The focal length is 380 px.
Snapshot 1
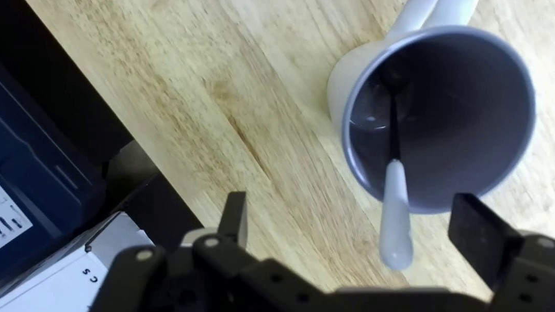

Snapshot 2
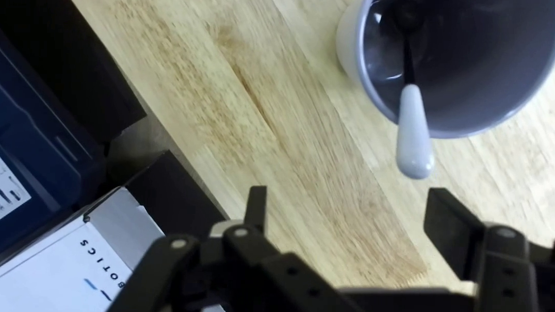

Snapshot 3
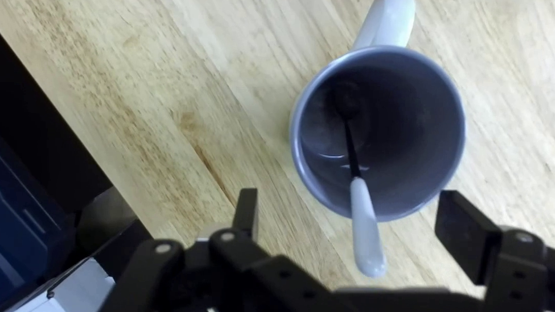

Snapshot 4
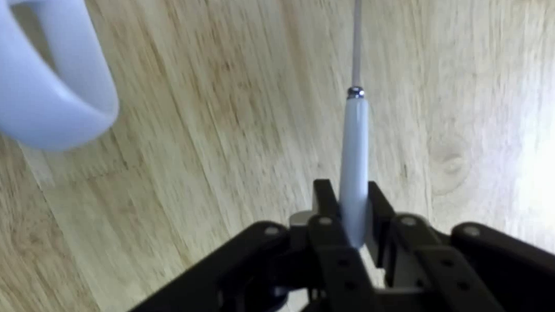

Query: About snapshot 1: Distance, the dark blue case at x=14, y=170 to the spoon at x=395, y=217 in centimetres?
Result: 57.1 centimeters
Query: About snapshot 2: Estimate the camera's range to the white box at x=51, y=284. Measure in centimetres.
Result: 50.7 centimeters
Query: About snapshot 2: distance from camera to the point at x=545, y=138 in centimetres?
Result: 29.5 centimeters
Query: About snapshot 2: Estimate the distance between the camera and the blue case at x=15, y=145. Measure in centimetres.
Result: 53.2 centimeters
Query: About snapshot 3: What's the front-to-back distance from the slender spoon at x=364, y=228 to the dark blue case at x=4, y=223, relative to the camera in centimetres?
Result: 36.8 centimeters
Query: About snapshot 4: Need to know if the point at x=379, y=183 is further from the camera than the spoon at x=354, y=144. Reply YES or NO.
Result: YES
